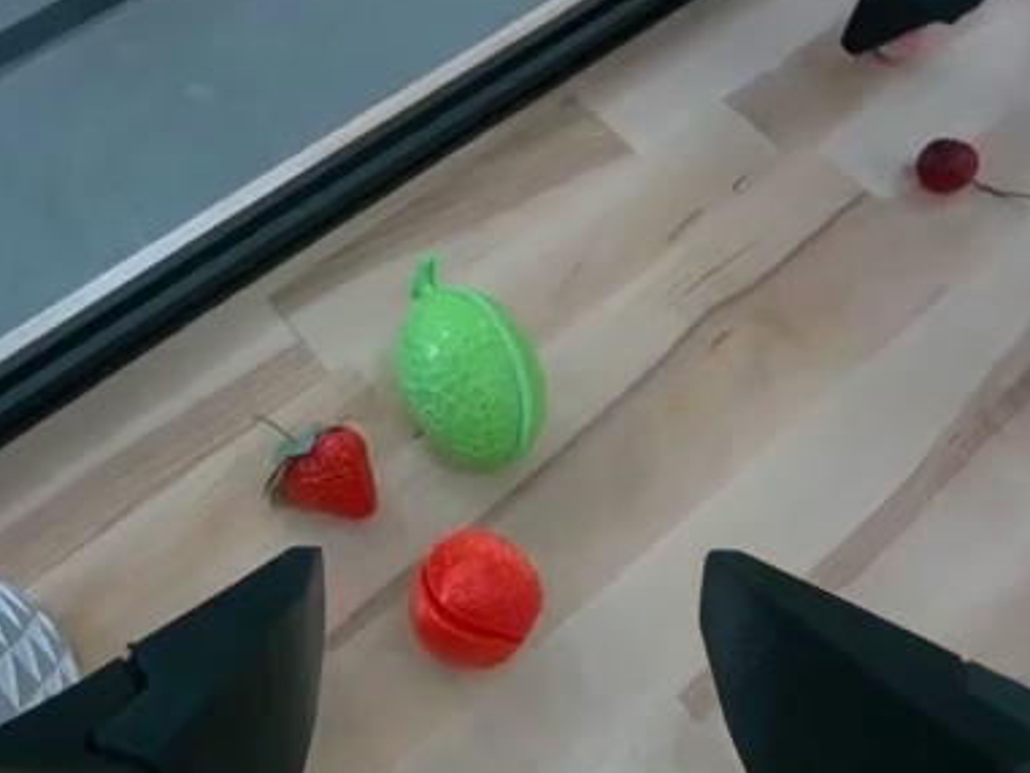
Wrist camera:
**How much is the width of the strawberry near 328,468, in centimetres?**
3.5

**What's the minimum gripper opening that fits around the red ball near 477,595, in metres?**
0.042

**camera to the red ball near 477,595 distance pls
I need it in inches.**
11.0

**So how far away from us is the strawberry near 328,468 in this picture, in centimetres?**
30.4

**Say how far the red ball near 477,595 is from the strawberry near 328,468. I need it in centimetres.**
6.9

